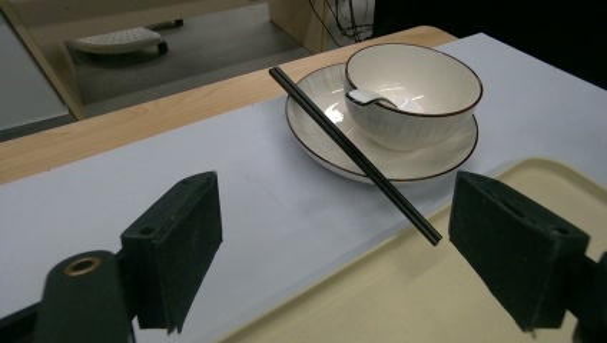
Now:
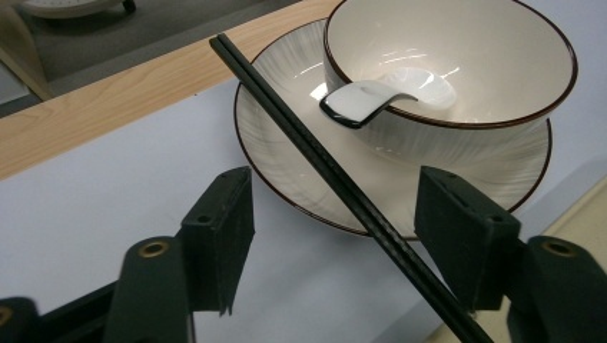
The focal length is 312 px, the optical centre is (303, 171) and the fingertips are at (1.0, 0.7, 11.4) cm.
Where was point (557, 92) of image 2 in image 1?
[471, 100]
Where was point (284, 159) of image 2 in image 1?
[313, 142]
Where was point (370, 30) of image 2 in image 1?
[372, 71]
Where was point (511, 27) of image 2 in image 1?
[451, 70]
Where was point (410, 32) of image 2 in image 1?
[395, 73]
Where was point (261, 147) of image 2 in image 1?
[301, 134]
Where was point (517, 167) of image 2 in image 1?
[457, 154]
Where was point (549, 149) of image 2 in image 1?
[475, 142]
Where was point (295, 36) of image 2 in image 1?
[323, 72]
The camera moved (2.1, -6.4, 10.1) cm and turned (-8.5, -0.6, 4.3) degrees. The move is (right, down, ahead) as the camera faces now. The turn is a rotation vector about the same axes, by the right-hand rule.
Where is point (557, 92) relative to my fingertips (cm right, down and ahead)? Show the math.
Same point in image 1: (471, 100)
Lens distortion: small
With the camera's turn undone = (471, 100) rotated by (8.5, 0.6, -4.3) degrees = (476, 35)
Parallax in x = 476 - 557 = -81 px
Pixels from centre = 476 - 303 = 173 px
Depth = (focal length * move right - pixels from centre * move ahead) / parallax = (312 * 2.1 - 173 * 10.1) / (-81) = (655.2 - 1747.3) / (-81) = -1092.1 / (-81) = 13.5 cm
Right of the camera = (x - centre x) * depth / focal length = (557 - 303) * 13.5 / 312 = 11.0 cm
Down from the camera = (y - centre y) * depth / focal length = (92 - 171) * 13.5 / 312 = -3.4 cm
Offset = (right, down, depth) - fingertips = (11.0, -3.4, 13.5) - (1.0, 0.7, 11.4) = (10.0, -4.1, 2.1) cm
Between the fingers? no
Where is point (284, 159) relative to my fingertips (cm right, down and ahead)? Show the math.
Same point in image 1: (313, 142)
Lens distortion: small
With the camera's turn undone = (313, 142) rotated by (8.5, 0.6, -4.3) degrees = (313, 94)
Parallax in y = 94 - 159 = -65 px
Pixels from centre = 94 - 171 = -77 px
Depth = (focal length * move down - pixels from centre * move ahead) / parallax = (312 * (-6.4) - (-77) * 10.1) / (-65) = (-1996.8 - (-777.7)) / (-65) = -1219.1 / (-65) = 18.8 cm
Right of the camera = (x - centre x) * depth / focal length = (284 - 303) * 18.8 / 312 = -1.1 cm
Down from the camera = (y - centre y) * depth / focal length = (159 - 171) * 18.8 / 312 = -0.7 cm
Offset = (right, down, depth) - fingertips = (-1.1, -0.7, 18.8) - (1.0, 0.7, 11.4) = (-2.1, -1.4, 7.4) cm
Between the fingers? no
